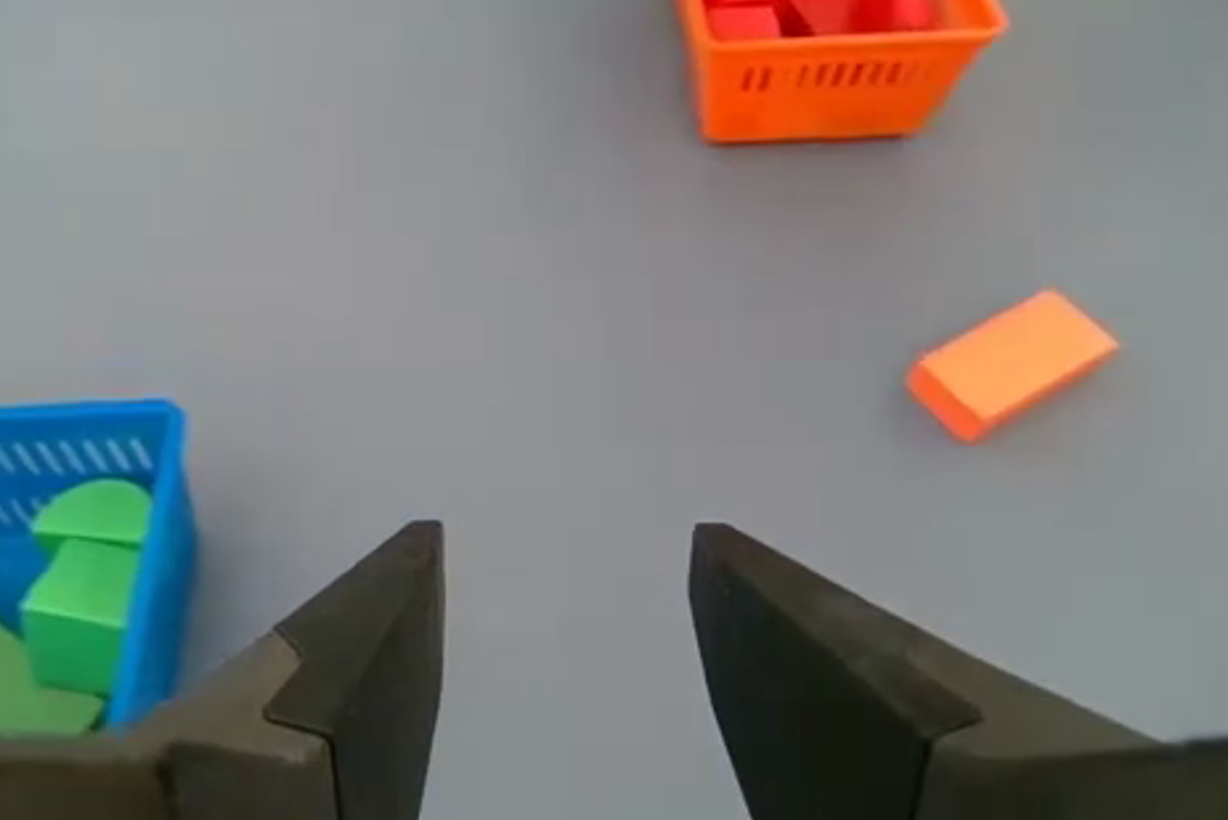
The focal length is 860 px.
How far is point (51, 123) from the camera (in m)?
0.406
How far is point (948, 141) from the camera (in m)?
0.362
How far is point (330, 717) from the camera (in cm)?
6.1
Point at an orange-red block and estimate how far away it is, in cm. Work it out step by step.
Pixel: (1041, 346)
Edge pixels: (985, 321), (1035, 402)
Size in the image = √((1035 - 985)² + (402 - 321)²) = 95 px
Real size ≈ 3.2 cm
Depth = focal length × real size / size in the image = 860 × 3.2 / 95 = 29.0 cm
